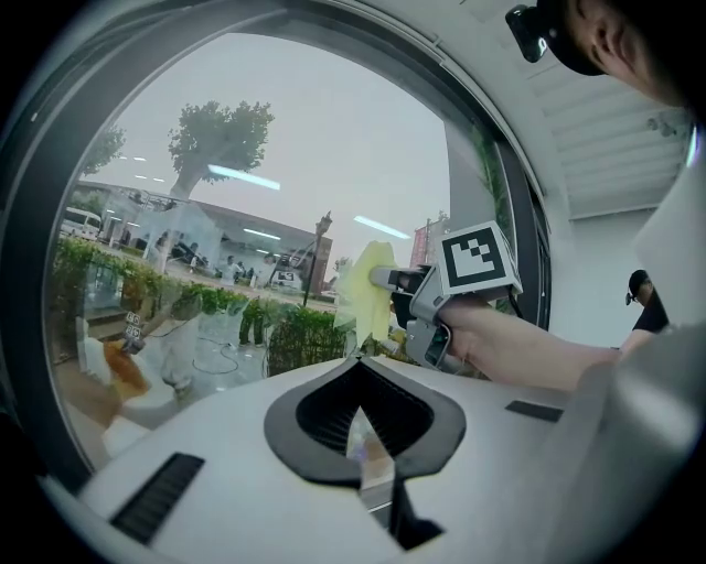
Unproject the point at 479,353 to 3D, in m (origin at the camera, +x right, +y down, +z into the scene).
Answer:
(0.127, 0.077, 0.140)

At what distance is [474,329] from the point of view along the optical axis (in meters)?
0.14

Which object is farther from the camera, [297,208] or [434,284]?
[297,208]

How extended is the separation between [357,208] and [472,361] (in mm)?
507

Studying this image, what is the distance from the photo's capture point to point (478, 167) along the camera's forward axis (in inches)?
33.65

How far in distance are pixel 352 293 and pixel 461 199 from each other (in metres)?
0.90

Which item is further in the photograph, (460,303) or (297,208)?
(297,208)

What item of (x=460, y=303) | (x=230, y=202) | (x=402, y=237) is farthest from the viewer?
(x=402, y=237)

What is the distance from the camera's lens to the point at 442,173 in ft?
2.35

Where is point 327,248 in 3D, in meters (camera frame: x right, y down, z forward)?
(-0.087, -0.090, 0.493)

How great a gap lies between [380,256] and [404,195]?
1.567ft

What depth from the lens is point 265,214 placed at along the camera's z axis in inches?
16.42

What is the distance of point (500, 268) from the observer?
11.9 centimetres

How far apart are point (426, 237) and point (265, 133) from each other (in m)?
0.71

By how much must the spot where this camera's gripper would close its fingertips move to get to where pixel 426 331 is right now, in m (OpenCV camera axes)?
(0.070, 0.006, 0.063)

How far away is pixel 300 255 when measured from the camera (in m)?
0.46

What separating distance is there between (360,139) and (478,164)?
3.066ft

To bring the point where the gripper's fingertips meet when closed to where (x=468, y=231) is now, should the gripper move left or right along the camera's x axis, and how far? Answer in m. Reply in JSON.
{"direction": "right", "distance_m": 0.101}

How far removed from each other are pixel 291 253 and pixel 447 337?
426 millimetres

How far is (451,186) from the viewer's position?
29.15 inches

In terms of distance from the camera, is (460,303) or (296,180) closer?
(460,303)

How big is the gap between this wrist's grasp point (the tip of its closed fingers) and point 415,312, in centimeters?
8.3

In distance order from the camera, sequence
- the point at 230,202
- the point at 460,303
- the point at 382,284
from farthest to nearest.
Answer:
1. the point at 230,202
2. the point at 382,284
3. the point at 460,303

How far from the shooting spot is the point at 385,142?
558mm

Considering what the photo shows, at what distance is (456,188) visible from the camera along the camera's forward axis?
0.76 meters

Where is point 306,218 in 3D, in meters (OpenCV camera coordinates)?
(-0.146, -0.176, 0.462)
